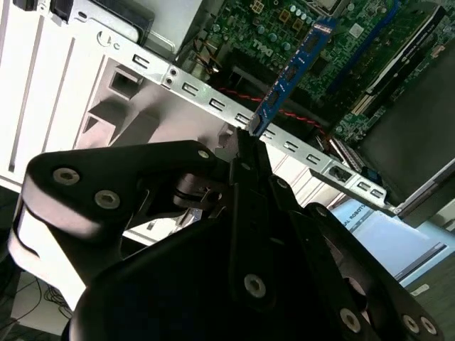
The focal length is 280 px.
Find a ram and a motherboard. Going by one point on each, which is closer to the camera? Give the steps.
Ram: pixel (293, 69), depth: about 15.0 cm
Motherboard: pixel (298, 29), depth: about 31.1 cm
Comparison: 15.0 < 31.1
Closer to the camera: ram
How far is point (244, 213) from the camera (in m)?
0.09
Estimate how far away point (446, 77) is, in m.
0.30
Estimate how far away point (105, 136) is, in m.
0.40
